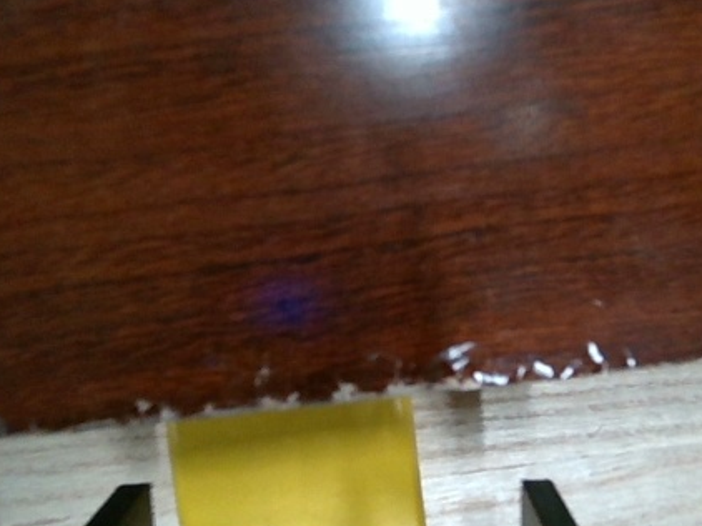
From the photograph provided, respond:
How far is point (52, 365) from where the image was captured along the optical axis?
0.296ft

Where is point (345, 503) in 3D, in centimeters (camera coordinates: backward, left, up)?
(-13.0, 0.1, -4.9)

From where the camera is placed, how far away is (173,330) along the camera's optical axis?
0.09m

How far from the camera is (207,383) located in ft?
0.30

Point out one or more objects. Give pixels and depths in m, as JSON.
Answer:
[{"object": "block", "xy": [301, 518], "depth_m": 0.130}]

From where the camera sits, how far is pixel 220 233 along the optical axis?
9.1 cm

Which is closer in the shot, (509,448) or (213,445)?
(213,445)

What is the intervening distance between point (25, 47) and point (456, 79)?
6.0 centimetres

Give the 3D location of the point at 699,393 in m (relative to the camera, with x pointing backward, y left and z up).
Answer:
(-0.181, -0.101, -0.038)

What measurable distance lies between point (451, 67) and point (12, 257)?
0.219 ft

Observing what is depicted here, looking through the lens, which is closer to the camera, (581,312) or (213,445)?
(581,312)

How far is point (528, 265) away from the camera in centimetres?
9.1

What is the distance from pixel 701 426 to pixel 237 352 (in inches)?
5.99

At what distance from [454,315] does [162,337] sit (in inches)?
1.61

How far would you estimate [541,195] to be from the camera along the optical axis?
9.1 cm

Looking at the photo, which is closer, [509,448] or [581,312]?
[581,312]

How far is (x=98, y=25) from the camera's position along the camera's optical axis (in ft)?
0.30

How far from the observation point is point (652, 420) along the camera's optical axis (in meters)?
0.18
